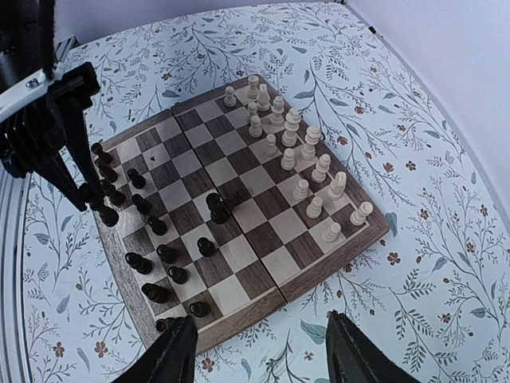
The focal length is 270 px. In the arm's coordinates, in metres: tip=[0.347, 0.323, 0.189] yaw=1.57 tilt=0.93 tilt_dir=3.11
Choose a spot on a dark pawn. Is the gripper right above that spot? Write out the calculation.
Dark pawn: pixel (142, 265)
Going straight down, the gripper lands at: (253, 325)
Offset right in the image ≈ -0.103 m
Offset up in the image ≈ 0.052 m
Image right, in the arm's axes = (cos(yaw), sin(yaw)) = (cos(1.57), sin(1.57)) = (0.001, 1.000)
Image up, in the arm's axes = (-sin(yaw), cos(yaw)) = (-1.000, 0.001)
Move = offset right × image right + offset up × image up = -0.103 × (0.001, 1.000) + 0.052 × (-1.000, 0.001) = (-0.052, -0.103) m
Goal = tip + move = (0.347, 0.323) + (-0.052, -0.103) = (0.295, 0.220) m
Length of the move = √((-0.052)² + (-0.103)²) = 0.115 m
Lined up (within 0.02 m)? 0.115 ≥ 0.02, so no
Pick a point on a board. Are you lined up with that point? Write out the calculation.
Board: pixel (195, 151)
Going straight down, the gripper lands at: (253, 325)
Offset right in the image ≈ -0.065 m
Offset up in the image ≈ 0.194 m
Image right, in the arm's axes = (cos(yaw), sin(yaw)) = (cos(1.57), sin(1.57)) = (0.001, 1.000)
Image up, in the arm's axes = (-sin(yaw), cos(yaw)) = (-1.000, 0.001)
Move = offset right × image right + offset up × image up = -0.065 × (0.001, 1.000) + 0.194 × (-1.000, 0.001) = (-0.194, -0.065) m
Goal = tip + move = (0.347, 0.323) + (-0.194, -0.065) = (0.153, 0.258) m
Length of the move = √((-0.194)² + (-0.065)²) = 0.205 m
Lined up (within 0.02 m)? 0.205 ≥ 0.02, so no
